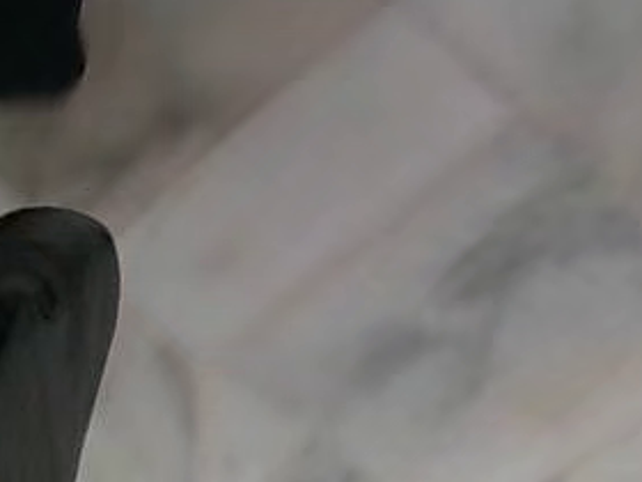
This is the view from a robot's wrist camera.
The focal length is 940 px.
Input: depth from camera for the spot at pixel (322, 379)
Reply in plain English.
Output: The distance from the camera to the spot at pixel (322, 379) is 68.9 centimeters.
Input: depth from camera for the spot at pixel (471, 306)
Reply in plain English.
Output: The distance from the camera to the spot at pixel (471, 306) is 64.5 centimeters.
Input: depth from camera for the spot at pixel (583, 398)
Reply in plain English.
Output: The distance from the camera to the spot at pixel (583, 398) is 64.1 centimeters.
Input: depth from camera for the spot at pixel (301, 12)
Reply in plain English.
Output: The distance from the camera to the spot at pixel (301, 12) is 62.1 centimeters.
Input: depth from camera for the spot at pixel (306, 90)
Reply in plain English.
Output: The distance from the camera to the spot at pixel (306, 90) is 63.4 centimeters.
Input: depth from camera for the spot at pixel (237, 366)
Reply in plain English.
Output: The distance from the camera to the spot at pixel (237, 366) is 70.4 centimeters.
